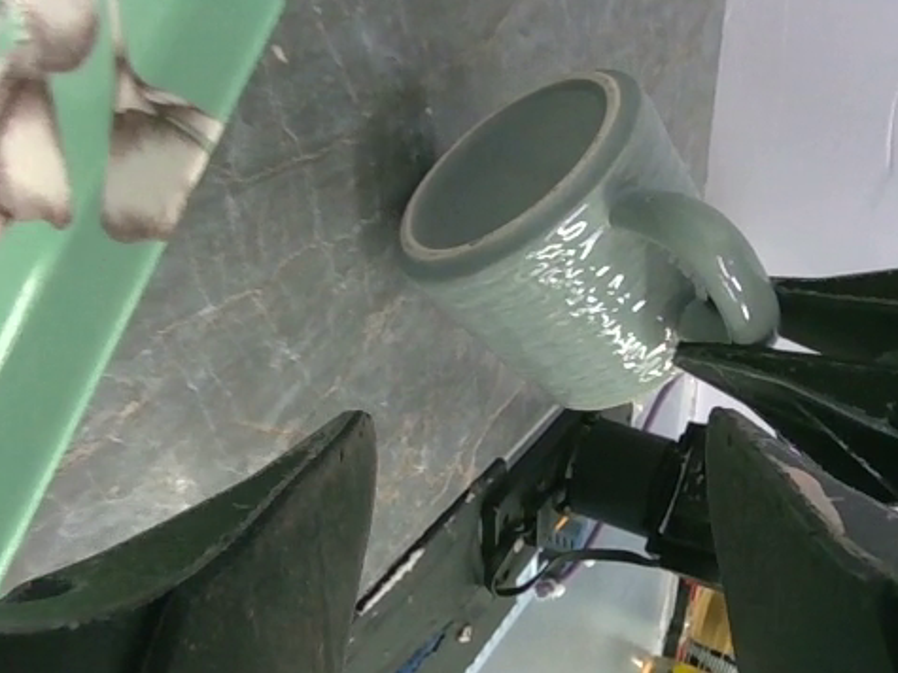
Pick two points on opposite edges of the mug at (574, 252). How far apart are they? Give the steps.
Real size ~ 11.0 cm
Edges: (483, 122), (664, 381)
Apparent size = sqrt((664 - 483)**2 + (381 - 122)**2) = 316 px
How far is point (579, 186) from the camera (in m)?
0.235
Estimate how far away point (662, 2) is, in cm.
50.1
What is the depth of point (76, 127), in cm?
18.2
